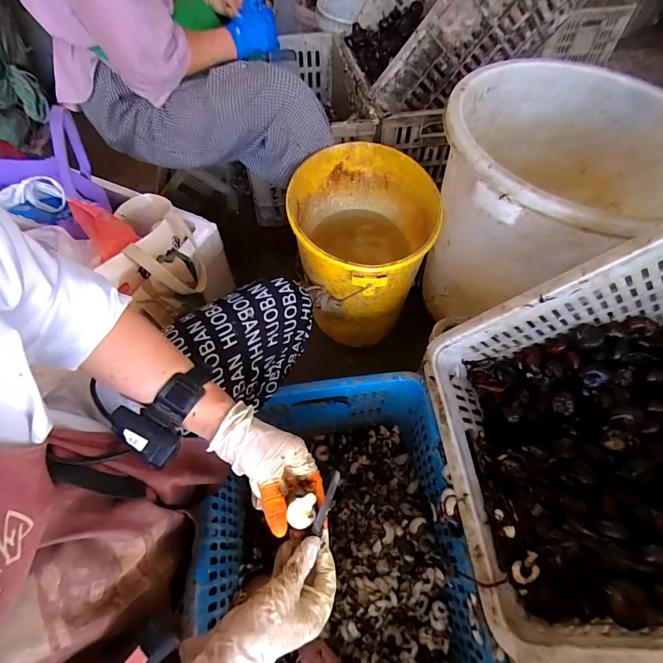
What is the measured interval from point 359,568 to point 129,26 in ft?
3.429

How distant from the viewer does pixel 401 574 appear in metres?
0.544

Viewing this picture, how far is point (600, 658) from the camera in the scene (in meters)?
0.300

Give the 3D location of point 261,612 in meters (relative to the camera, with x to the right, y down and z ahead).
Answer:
(-0.057, 0.241, 0.321)

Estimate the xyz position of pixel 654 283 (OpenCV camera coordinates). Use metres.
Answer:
(0.385, -0.057, 0.404)

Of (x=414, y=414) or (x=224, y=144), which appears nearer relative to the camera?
(x=414, y=414)

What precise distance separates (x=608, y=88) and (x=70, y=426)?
960 mm

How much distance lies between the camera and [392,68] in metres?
0.757

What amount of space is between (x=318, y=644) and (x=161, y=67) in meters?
1.058

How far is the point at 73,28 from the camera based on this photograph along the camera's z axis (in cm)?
75.4

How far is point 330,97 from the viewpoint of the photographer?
3.813 ft

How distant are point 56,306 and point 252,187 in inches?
31.88

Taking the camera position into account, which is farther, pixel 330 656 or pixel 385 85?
pixel 385 85

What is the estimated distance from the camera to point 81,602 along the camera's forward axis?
0.315 metres

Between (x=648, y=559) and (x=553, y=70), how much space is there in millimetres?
748

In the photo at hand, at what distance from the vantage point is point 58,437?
371 mm

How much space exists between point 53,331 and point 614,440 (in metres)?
0.610

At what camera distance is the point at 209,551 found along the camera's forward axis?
48.1cm

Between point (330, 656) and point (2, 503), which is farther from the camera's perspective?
point (330, 656)

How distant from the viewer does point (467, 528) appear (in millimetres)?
406

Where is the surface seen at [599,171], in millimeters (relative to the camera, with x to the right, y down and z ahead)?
(559, -333, 714)

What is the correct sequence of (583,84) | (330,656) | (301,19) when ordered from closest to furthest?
1. (330,656)
2. (583,84)
3. (301,19)

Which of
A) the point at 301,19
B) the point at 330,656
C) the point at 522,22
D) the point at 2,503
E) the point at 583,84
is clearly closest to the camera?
the point at 2,503
